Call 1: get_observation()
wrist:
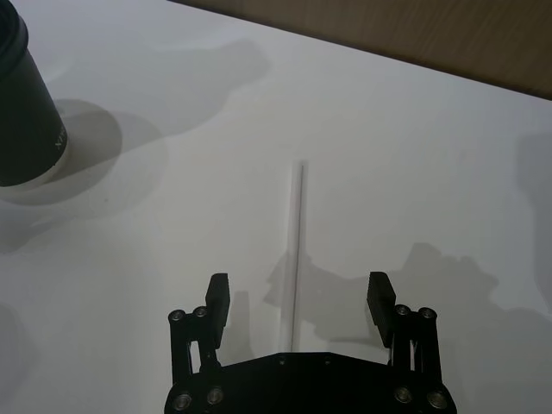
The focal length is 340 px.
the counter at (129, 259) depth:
210 millimeters
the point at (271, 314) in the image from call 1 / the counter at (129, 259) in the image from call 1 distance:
94 millimeters
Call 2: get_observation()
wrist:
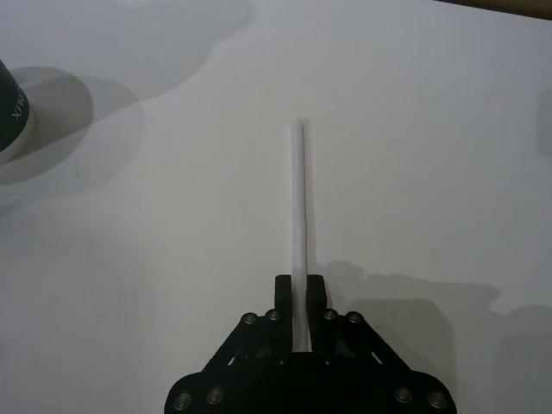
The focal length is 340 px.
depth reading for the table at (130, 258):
183 millimeters
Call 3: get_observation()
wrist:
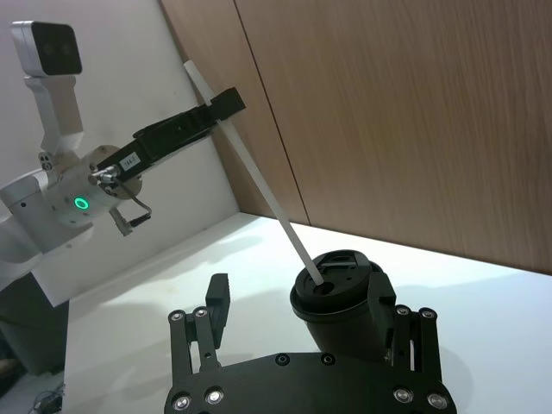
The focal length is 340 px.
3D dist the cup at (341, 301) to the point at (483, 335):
160 millimeters
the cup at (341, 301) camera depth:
275 millimeters
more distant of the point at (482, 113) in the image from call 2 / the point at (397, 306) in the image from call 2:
The point at (482, 113) in the image from call 2
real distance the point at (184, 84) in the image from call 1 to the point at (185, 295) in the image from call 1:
181 millimeters
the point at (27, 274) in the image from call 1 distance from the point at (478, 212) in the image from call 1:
307 millimeters
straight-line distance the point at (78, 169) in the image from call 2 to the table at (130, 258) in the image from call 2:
69 millimeters
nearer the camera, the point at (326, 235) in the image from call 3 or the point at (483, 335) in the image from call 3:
The point at (483, 335) in the image from call 3
